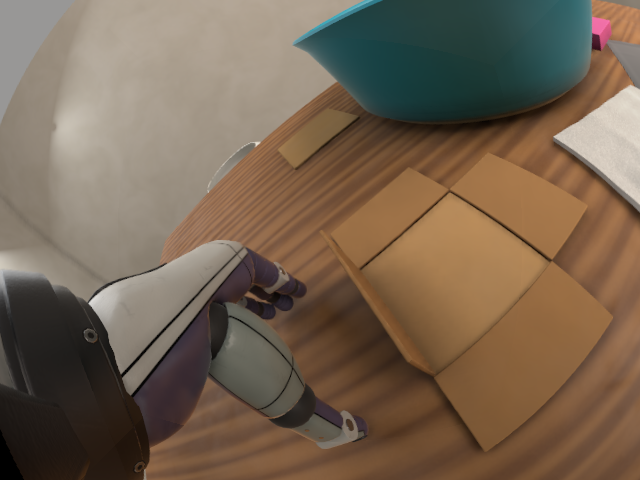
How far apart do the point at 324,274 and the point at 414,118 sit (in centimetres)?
18.8

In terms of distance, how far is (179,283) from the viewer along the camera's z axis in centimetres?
6.8

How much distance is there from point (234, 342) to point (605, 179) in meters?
0.250

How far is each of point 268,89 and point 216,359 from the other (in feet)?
6.354

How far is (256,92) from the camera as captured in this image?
159.6 centimetres

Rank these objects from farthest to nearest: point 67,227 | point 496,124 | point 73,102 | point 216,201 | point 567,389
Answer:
1. point 67,227
2. point 73,102
3. point 216,201
4. point 496,124
5. point 567,389

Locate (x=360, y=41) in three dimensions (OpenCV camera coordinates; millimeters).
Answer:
(35, -171, 174)

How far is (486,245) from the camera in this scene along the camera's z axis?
146 mm

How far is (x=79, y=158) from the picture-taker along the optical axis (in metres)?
1.279

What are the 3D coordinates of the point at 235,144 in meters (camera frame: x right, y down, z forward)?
(-0.627, -0.709, 1.754)

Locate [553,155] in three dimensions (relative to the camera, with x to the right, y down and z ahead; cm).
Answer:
(19.3, -7.0, 14.3)

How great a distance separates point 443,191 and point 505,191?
0.052m

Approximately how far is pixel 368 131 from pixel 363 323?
257 millimetres

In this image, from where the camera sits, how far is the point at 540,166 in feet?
0.483

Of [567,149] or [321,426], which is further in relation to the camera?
[567,149]

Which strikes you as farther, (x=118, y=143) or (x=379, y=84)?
(x=118, y=143)

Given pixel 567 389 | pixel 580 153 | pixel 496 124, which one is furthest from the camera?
pixel 496 124

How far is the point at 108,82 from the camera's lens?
1115mm

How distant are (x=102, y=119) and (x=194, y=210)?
159.7cm

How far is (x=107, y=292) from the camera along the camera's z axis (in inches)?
2.06

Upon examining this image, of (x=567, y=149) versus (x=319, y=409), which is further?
(x=567, y=149)

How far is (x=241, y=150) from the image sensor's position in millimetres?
1401

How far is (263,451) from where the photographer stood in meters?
0.147
